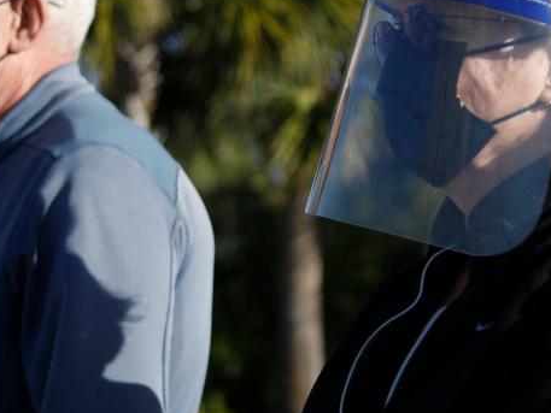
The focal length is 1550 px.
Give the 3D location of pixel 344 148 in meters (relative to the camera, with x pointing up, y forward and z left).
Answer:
(0.07, 1.84, -0.08)

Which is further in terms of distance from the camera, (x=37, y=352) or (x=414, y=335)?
(x=37, y=352)

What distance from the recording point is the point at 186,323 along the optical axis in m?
2.59

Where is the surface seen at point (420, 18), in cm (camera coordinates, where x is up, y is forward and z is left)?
(21, 174, -16)

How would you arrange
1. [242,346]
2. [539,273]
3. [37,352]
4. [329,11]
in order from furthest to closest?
1. [242,346]
2. [329,11]
3. [37,352]
4. [539,273]

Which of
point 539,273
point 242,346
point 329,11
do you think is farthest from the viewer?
point 242,346

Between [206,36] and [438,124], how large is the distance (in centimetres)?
1055

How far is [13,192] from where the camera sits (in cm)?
251

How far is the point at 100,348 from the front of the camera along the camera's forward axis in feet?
7.47

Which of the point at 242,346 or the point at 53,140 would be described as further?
the point at 242,346

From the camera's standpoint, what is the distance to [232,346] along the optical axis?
27.7m

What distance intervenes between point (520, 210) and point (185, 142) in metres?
14.5

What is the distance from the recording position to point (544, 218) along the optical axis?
63.5 inches

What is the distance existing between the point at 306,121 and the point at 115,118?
10.5 meters

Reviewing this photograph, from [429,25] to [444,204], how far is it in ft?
0.66

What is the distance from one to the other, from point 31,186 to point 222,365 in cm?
2547

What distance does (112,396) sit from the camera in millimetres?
2264

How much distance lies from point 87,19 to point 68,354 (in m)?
0.91

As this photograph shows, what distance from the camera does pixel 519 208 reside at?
1.63 m

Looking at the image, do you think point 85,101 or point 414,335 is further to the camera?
point 85,101

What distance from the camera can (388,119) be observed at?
1.77 meters

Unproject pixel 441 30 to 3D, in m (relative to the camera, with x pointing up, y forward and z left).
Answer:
(0.20, 1.71, -0.18)

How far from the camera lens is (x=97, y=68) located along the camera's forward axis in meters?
11.9
